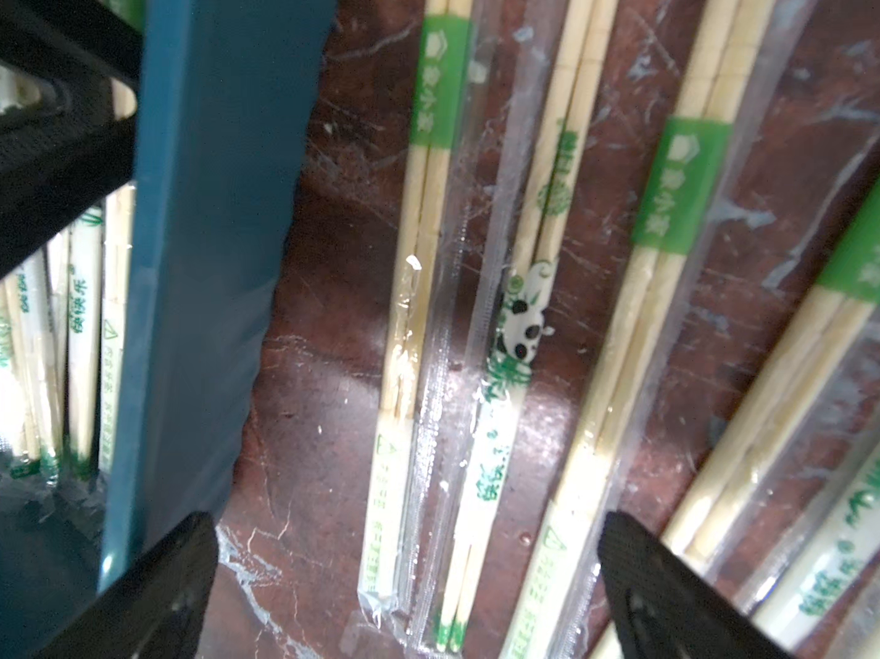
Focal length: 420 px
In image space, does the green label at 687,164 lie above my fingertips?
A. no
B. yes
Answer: B.
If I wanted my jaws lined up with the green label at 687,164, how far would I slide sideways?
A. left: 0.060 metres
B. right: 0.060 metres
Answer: B.
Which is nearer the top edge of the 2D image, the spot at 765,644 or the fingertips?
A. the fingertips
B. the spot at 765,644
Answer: A.
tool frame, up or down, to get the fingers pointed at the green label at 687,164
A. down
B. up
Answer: B.
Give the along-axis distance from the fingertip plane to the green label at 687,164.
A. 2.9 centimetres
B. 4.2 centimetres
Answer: A.
